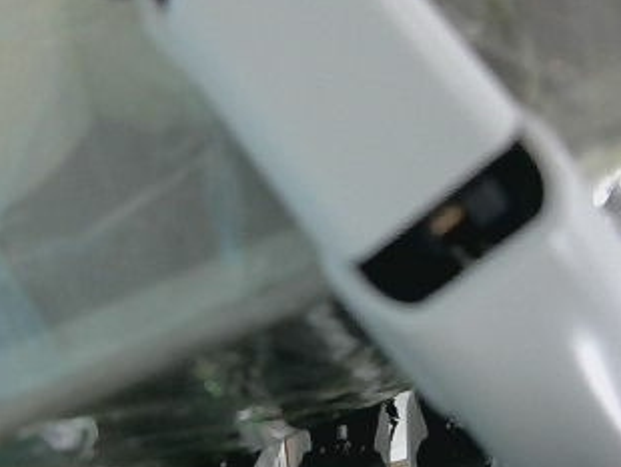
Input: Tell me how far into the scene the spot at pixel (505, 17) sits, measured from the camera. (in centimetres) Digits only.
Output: 8.2
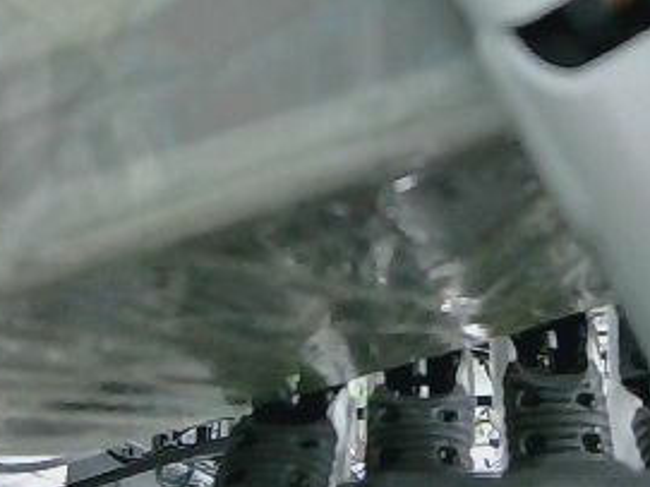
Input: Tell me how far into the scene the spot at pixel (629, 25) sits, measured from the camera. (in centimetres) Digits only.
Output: 6.8
